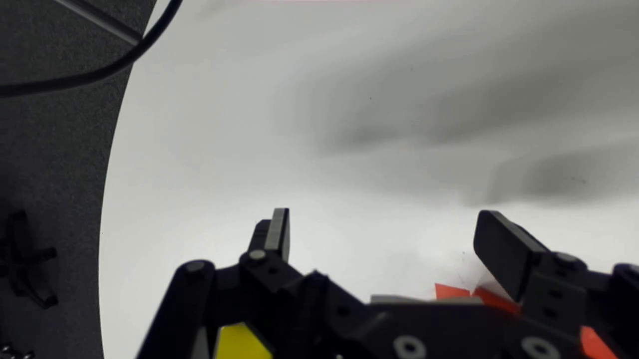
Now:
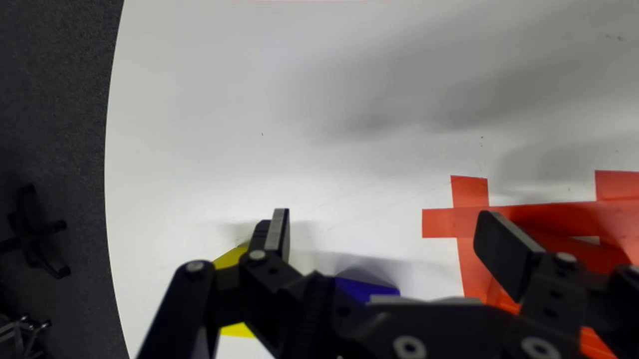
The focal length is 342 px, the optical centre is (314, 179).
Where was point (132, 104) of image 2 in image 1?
[131, 177]
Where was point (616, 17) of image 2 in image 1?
[584, 160]
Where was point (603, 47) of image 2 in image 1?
[574, 184]
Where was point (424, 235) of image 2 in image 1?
hidden
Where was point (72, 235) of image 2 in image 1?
[61, 263]
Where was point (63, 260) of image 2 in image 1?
[51, 288]
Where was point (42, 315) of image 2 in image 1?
[25, 346]
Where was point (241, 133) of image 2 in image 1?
[237, 217]
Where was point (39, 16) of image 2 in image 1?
[41, 47]
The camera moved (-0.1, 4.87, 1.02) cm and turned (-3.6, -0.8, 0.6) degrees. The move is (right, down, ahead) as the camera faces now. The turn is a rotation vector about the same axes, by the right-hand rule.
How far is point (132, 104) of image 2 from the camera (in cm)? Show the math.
In image 1: (131, 177)
Lens distortion: small
Corrected for the turn = (131, 177) rotated by (3.6, 0.8, -0.6) degrees = (137, 157)
Shift in y = 157 - 104 = 53 px
Pixels from centre = 157 - 179 = -22 px
Depth = (focal length * move down - pixels from centre * move ahead) / shift = (342 * 4.87 - (-22) * 1.02) / 53 = (1665.54 - (-22.44)) / 53 = 1687.98 / 53 = 31.8 cm
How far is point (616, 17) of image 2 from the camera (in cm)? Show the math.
In image 1: (584, 160)
Lens distortion: small
Corrected for the turn = (584, 160) rotated by (3.6, 0.8, -0.6) degrees = (593, 135)
Shift in y = 135 - 17 = 118 px
Pixels from centre = 135 - 179 = -44 px
Depth = (focal length * move down - pixels from centre * move ahead) / shift = (342 * 4.87 - (-44) * 1.02) / 118 = (1665.54 - (-44.88)) / 118 = 1710.42 / 118 = 14.5 cm
